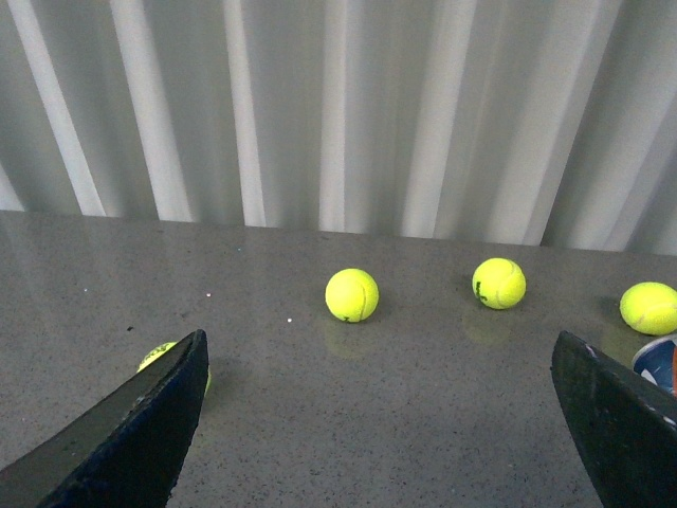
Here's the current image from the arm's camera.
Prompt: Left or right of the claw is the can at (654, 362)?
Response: Right

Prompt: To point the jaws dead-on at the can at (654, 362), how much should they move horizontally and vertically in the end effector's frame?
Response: Right: 11.3 inches and down: 8.2 inches

